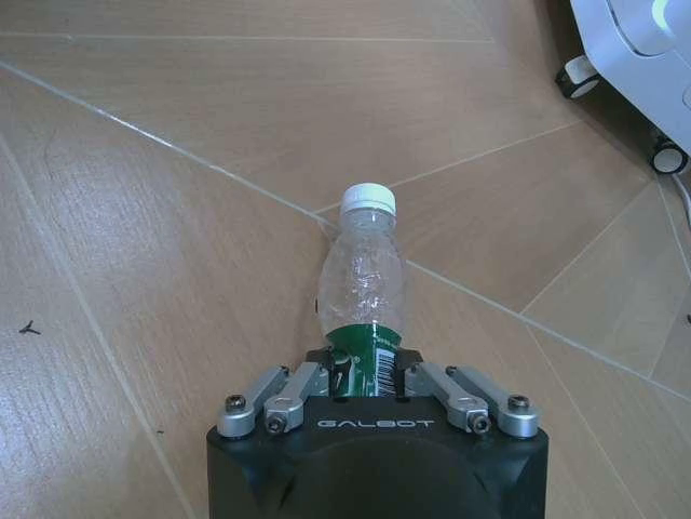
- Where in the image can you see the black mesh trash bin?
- I don't see a black mesh trash bin.
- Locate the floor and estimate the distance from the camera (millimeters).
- (163, 249), 215mm
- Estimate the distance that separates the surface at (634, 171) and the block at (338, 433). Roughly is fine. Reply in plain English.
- This photo doesn't show any block.
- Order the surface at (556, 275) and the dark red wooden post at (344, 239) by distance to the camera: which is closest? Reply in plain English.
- I can't spot any dark red wooden post.
